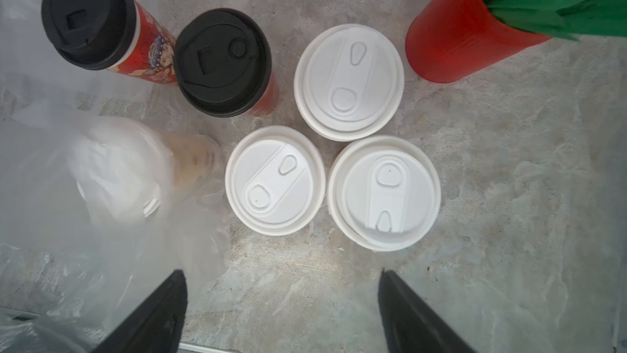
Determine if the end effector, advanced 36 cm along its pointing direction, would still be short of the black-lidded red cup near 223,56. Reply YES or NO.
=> NO
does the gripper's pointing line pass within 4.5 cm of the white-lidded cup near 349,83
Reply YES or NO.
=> NO
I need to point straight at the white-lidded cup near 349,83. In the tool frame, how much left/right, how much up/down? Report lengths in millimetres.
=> 47 mm right / 46 mm up
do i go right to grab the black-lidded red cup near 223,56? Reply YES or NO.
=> NO
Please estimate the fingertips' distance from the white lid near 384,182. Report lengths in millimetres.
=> 121 mm
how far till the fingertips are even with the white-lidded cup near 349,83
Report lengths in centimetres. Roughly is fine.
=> 13 cm
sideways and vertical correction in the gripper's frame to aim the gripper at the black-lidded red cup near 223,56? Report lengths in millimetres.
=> 57 mm left / 62 mm up
